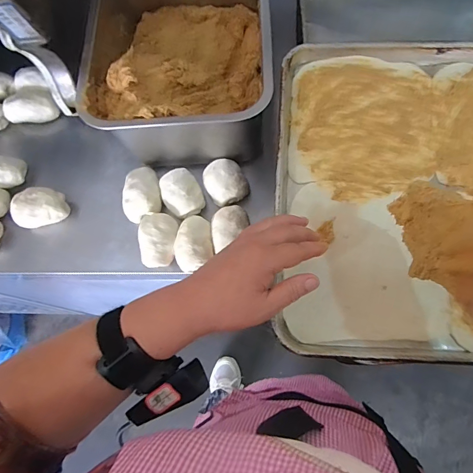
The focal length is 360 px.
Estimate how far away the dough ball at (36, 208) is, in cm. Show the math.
Edge pixels: (9, 208), (70, 208)
Real size ≈ 9.7 cm
Size in the image = 70 - 9 = 61 px
Depth = focal length * real size / size in the image = 360 * 9.7 / 61 = 57.2 cm
